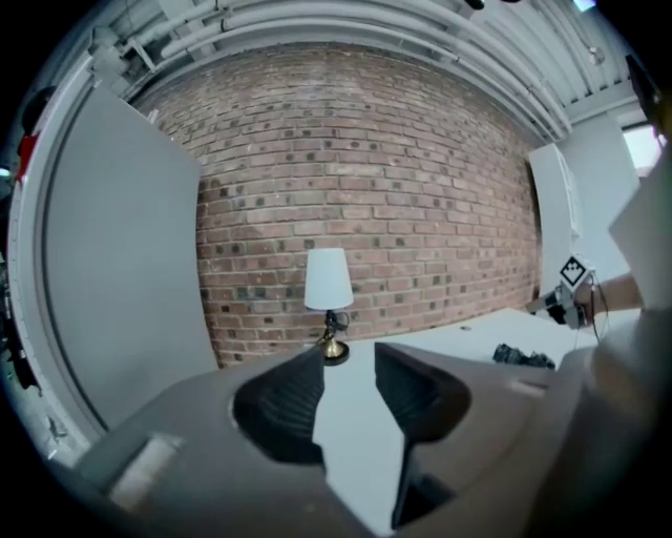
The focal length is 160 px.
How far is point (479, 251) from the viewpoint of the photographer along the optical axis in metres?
0.671

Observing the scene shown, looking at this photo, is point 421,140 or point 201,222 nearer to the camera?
point 201,222

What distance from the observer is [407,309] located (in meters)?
0.639

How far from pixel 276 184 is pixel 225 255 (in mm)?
339

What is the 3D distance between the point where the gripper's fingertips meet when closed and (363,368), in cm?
44.1

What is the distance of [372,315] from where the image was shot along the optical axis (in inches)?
24.44

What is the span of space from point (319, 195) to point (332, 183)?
0.228ft

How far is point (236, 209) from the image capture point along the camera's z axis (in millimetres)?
526

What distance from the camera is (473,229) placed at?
0.656m

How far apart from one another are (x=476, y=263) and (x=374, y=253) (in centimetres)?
56.3

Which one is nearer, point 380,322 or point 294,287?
point 294,287

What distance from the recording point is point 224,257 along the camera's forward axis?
533mm

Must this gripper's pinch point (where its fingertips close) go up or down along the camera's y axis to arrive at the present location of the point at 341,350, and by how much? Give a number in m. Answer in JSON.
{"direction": "down", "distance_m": 0.241}

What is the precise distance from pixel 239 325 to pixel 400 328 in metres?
0.673

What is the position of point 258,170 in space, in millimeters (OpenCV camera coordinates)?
(-328, -370, 523)

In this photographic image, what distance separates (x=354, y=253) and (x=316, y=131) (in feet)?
1.737

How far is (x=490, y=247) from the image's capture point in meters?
0.681

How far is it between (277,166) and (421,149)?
24.95 inches

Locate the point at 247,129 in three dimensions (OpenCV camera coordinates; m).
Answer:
(-0.411, -0.583, 0.494)

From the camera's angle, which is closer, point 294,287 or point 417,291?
point 294,287

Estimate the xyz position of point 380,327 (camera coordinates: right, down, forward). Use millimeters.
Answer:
(156, 258, 629)

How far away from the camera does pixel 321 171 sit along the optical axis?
55.3 centimetres

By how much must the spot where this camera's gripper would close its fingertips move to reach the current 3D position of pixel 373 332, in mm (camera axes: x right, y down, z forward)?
(117, 226, 516)

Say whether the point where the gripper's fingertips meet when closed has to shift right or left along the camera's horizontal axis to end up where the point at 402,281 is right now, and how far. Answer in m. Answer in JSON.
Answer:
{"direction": "right", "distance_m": 0.235}

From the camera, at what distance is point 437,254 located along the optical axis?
63.8 cm
